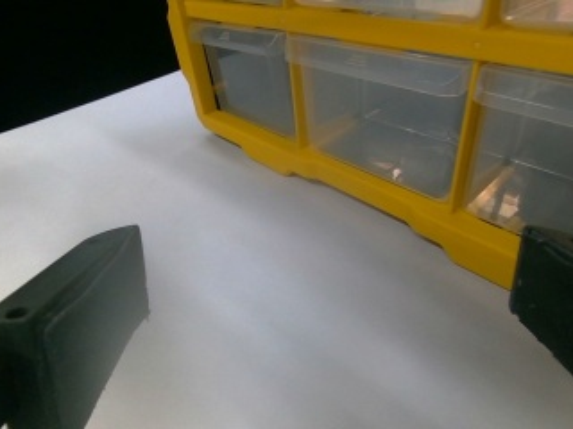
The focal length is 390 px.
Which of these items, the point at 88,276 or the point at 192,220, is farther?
the point at 192,220

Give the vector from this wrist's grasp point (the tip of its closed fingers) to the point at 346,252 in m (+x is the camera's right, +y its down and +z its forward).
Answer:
(0.026, 0.017, 0.123)

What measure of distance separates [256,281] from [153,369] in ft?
0.229

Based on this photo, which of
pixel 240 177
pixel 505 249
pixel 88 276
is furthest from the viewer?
pixel 240 177

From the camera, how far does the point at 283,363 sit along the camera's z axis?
18.1 cm

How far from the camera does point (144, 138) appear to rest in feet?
1.294

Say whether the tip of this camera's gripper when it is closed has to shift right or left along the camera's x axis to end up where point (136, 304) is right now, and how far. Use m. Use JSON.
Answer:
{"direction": "left", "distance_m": 0.044}

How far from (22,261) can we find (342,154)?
22.6 cm

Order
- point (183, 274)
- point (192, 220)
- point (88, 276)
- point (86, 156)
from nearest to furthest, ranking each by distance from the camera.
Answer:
point (88, 276), point (183, 274), point (192, 220), point (86, 156)

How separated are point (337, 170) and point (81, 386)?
0.219 m

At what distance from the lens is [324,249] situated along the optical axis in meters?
0.240

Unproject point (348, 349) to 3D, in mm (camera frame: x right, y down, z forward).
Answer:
(29, 64, 184)

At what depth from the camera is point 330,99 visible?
253 millimetres

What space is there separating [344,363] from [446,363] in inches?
1.79

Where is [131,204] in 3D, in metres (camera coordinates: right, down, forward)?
(-0.119, -0.008, 0.300)

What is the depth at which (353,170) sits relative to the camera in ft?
0.855

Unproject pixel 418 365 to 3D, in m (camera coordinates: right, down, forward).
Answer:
(0.059, 0.068, 0.173)

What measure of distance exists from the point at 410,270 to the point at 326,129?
0.112 metres

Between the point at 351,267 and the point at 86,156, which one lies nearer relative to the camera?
the point at 351,267

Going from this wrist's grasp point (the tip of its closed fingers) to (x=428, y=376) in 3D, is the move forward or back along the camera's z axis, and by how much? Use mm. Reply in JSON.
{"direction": "forward", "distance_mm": 57}

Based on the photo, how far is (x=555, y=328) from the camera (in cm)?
7.7

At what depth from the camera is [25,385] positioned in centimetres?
6.0

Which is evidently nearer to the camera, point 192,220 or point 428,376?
point 428,376

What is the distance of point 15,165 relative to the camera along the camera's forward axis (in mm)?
377

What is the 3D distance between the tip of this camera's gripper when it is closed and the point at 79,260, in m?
0.063

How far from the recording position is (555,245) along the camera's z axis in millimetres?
76

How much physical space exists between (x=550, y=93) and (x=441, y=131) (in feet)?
0.195
